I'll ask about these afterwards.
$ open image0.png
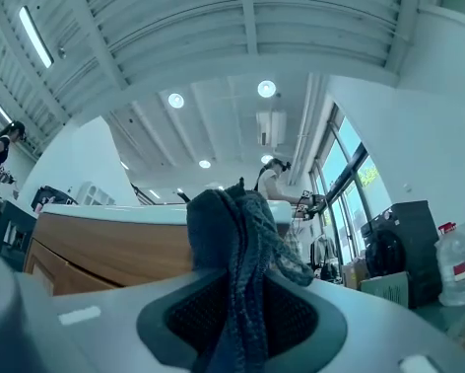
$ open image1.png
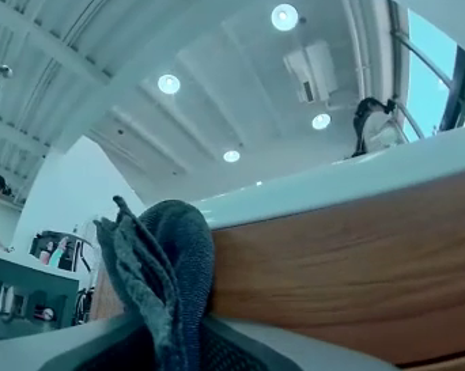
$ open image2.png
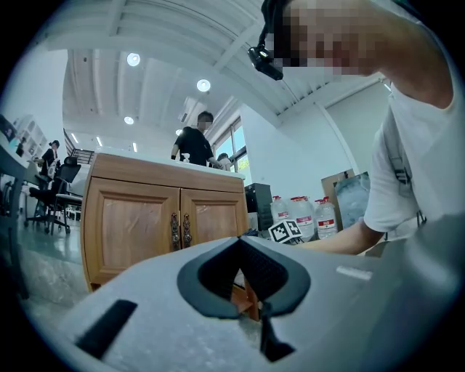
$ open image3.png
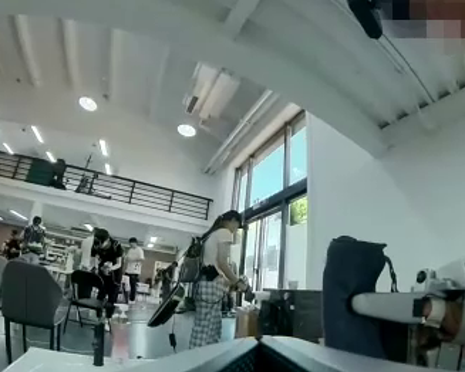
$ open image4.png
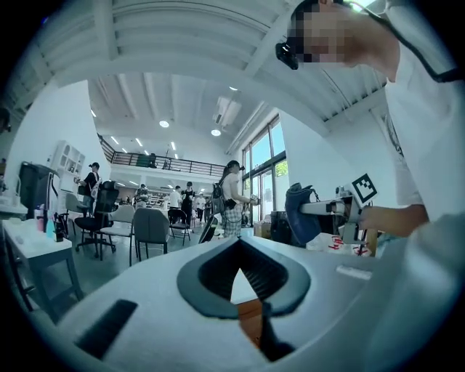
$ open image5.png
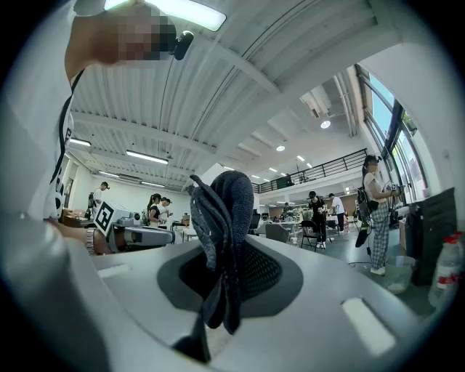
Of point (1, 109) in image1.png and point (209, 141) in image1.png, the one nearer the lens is point (1, 109) in image1.png.
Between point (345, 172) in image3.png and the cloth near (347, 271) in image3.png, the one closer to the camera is the cloth near (347, 271) in image3.png.
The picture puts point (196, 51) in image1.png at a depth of 15.8 feet.
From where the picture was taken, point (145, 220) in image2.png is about 0.8 feet away.
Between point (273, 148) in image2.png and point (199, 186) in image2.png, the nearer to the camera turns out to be point (199, 186) in image2.png.
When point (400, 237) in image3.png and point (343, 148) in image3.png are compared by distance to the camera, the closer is point (400, 237) in image3.png.
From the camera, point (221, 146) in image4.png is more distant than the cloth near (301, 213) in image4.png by 23.3 feet.
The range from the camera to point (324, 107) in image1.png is 19.6 feet.
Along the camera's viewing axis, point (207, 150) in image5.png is 8.7 feet out.
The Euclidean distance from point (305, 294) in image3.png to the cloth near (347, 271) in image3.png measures 6.0 feet.
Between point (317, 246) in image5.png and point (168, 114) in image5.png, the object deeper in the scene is point (317, 246) in image5.png.
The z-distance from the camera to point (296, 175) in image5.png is 23.2 feet.
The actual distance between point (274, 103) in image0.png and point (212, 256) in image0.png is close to 18.7 feet.
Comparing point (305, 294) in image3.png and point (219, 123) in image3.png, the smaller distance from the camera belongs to point (305, 294) in image3.png.
